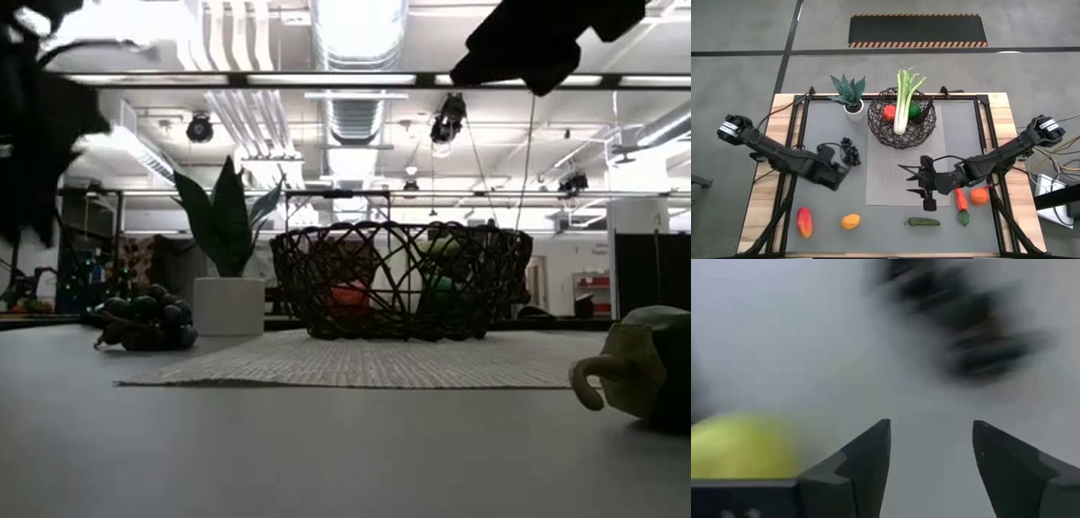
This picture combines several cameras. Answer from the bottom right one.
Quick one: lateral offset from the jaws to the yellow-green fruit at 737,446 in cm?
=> Left by 14 cm.
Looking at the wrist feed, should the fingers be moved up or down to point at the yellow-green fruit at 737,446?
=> Down.
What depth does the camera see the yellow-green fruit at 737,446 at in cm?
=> 17 cm.
